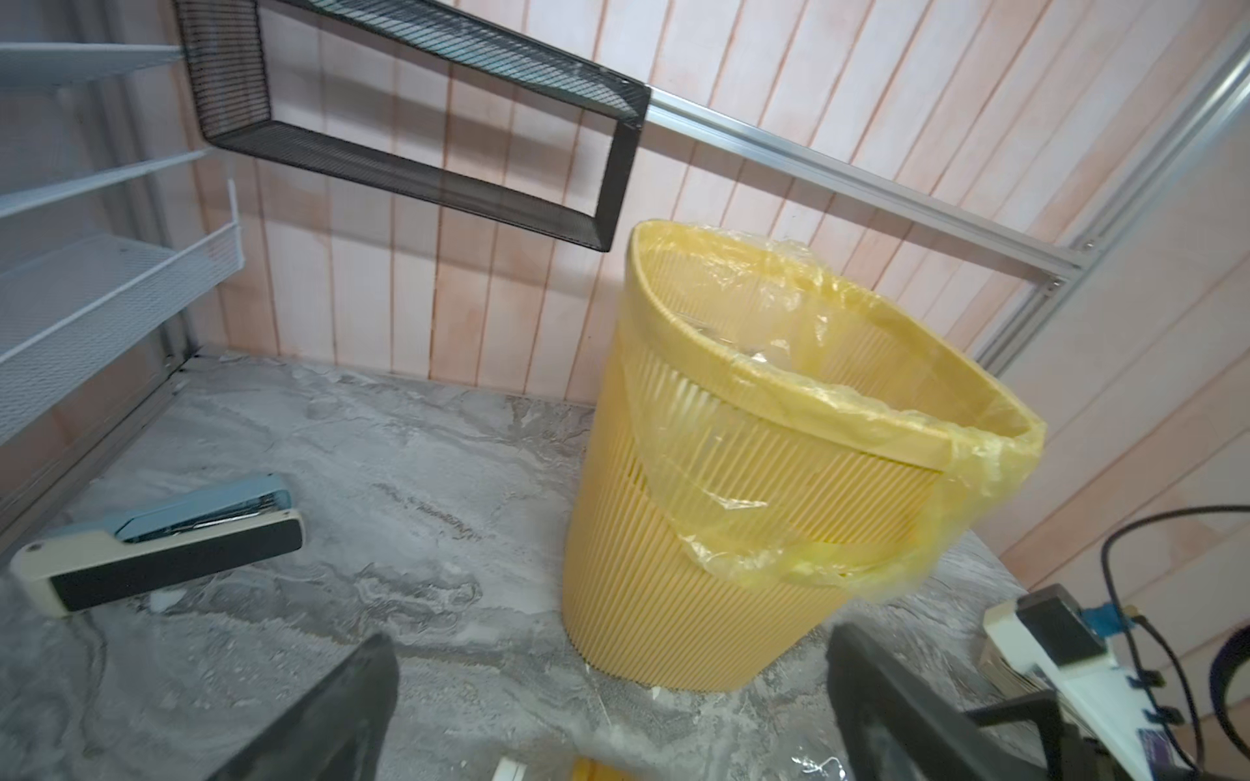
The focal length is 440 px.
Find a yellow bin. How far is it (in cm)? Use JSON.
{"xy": [805, 443], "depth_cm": 20.3}
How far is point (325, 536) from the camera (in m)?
0.396
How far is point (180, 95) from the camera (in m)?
0.424
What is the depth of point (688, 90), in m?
0.499
